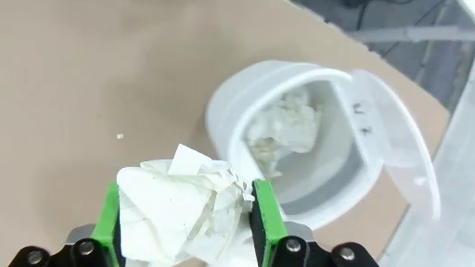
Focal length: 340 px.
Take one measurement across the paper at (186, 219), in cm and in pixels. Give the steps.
Real size: about 4.3 cm
Endpoints: (169, 160), (197, 256)
Size in pixels = sqrt((197 - 169)^2 + (256 - 160)^2) = 100 px
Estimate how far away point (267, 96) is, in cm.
24.6
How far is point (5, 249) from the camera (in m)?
0.369
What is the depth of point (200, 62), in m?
0.365
